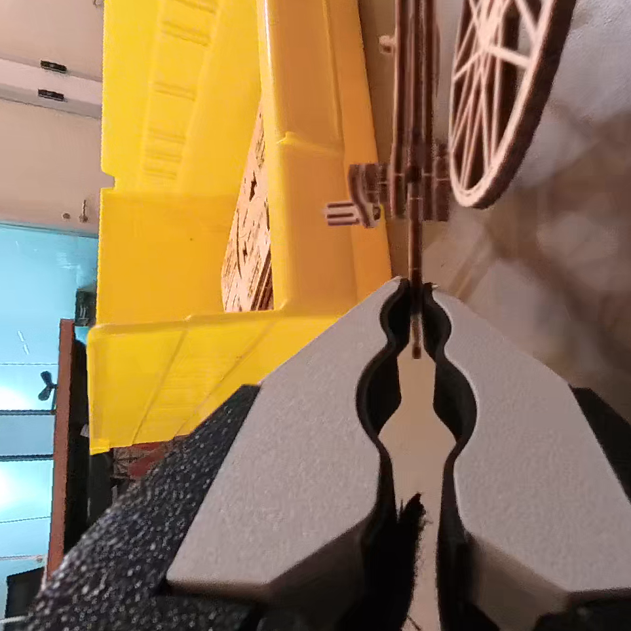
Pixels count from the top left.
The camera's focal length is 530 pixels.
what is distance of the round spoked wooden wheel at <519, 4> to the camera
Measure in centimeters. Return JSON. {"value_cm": 7.2}
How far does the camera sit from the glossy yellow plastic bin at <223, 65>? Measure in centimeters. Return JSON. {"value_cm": 33.4}
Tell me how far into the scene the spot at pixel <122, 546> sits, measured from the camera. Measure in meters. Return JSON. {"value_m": 0.073}
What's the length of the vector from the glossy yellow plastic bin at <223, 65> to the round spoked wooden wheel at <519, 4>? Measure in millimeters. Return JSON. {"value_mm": 291}
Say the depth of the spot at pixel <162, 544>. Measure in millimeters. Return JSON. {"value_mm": 72}
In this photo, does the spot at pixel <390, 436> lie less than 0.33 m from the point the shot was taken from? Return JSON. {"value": true}
